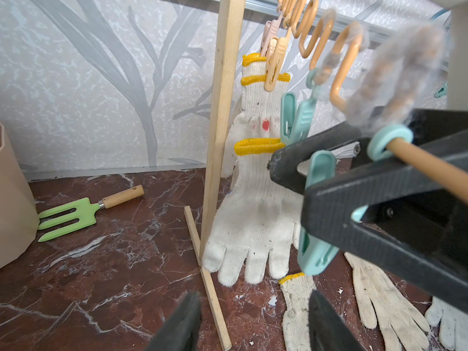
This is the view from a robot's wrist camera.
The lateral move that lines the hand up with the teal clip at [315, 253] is 25 mm to the right.
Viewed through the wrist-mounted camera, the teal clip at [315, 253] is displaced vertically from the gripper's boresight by 23 mm up.
